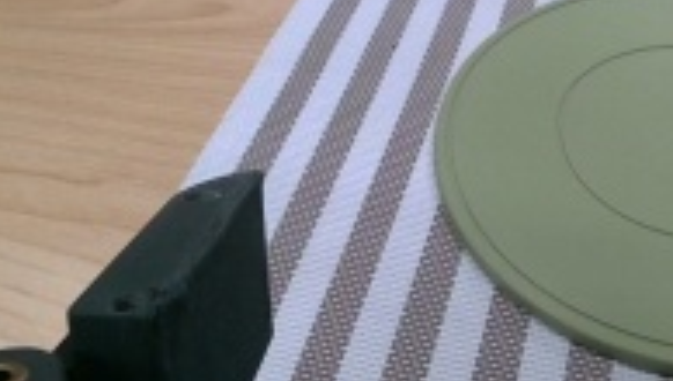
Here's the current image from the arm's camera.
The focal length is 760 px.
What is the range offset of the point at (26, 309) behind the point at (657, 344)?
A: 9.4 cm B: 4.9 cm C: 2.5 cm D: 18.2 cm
B: 4.9 cm
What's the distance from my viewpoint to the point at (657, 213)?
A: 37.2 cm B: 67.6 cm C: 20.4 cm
C: 20.4 cm
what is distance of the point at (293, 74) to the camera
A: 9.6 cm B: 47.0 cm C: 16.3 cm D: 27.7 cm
D: 27.7 cm
